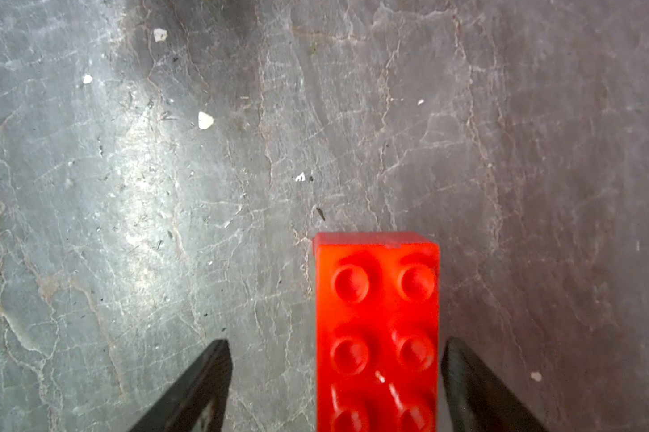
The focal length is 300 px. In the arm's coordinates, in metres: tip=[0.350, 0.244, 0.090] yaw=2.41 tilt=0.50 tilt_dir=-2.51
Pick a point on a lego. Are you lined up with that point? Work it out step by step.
Lego: pixel (376, 271)
Where the gripper would land: (334, 359)
Offset right in the picture ~ 0.008 m
Offset up in the picture ~ 0.031 m
Picture right, in the arm's axes = (cos(yaw), sin(yaw)) = (cos(2.41), sin(2.41)) = (-0.744, 0.668)
Picture up, in the arm's axes = (-sin(yaw), cos(yaw)) = (-0.668, -0.744)
Move = offset right * picture right + offset up * picture up = 0.008 * (-0.744, 0.668) + 0.031 * (-0.668, -0.744) = (-0.027, -0.018) m
Target = tip + move = (0.350, 0.244) + (-0.027, -0.018) = (0.323, 0.226) m
Length of the move = sqrt((-0.027)**2 + (-0.018)**2) = 0.032 m
Lined up (within 0.02 m)? 0.032 >= 0.02, so no
